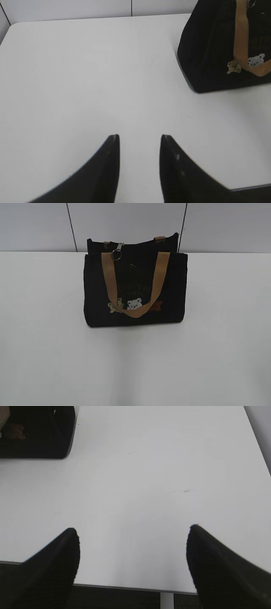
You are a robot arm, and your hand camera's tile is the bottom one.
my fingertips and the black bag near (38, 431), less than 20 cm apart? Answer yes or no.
no
